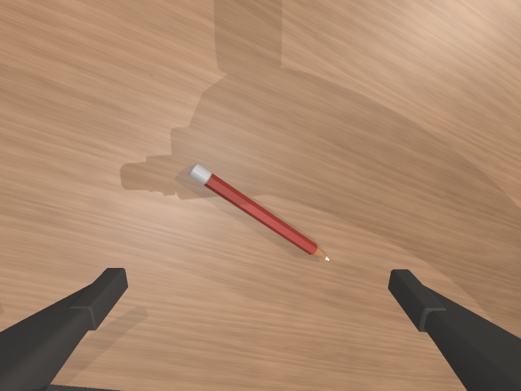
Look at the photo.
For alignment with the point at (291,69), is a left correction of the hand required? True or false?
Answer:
false
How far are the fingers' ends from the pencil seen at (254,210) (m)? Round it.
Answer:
Something like 0.08 m.
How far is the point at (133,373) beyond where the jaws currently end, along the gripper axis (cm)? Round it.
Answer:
Roughly 6 cm.
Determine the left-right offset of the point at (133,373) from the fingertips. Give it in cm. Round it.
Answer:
10 cm left, roughly.
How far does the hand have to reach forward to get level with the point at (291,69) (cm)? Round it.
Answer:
11 cm forward.
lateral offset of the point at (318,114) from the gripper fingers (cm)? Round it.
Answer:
Approximately 4 cm right.
